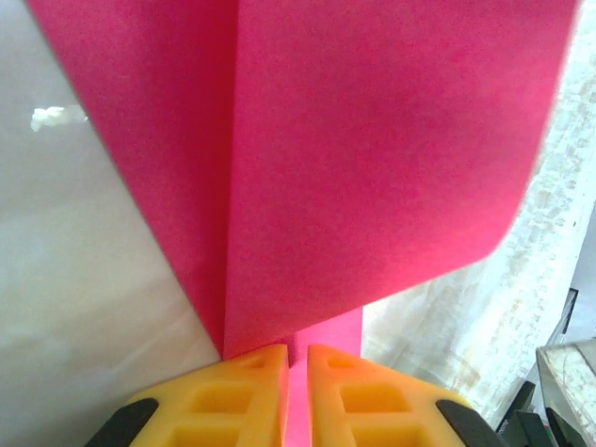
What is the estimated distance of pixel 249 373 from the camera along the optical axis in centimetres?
7.4

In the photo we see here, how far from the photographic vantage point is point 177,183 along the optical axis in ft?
0.201

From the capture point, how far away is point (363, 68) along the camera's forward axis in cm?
7.9

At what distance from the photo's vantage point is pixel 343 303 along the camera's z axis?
0.099 meters

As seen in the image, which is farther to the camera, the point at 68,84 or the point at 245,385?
the point at 245,385

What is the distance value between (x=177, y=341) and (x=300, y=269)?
30 mm

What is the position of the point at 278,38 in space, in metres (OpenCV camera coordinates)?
(-0.003, -0.032, 0.065)

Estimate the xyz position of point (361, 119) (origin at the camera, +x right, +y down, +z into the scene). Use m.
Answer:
(0.014, -0.023, 0.083)

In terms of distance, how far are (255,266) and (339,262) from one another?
0.025 meters

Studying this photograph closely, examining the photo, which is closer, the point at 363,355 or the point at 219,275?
the point at 219,275

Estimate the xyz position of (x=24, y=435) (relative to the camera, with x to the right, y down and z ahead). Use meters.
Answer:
(-0.042, 0.033, 0.056)

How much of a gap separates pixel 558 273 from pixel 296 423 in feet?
1.317

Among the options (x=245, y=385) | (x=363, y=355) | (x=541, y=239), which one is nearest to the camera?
(x=245, y=385)

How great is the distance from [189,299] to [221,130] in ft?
0.106

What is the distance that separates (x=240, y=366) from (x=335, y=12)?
73mm

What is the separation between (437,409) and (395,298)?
0.073 meters

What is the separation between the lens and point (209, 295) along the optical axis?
0.072 meters

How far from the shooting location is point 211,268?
7.1 cm

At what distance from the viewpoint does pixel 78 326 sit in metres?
0.057

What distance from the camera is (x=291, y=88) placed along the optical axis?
0.229 feet

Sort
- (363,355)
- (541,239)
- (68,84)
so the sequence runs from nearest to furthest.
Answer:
(68,84)
(363,355)
(541,239)

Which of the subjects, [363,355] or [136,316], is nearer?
[136,316]

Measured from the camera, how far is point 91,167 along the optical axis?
0.053 m
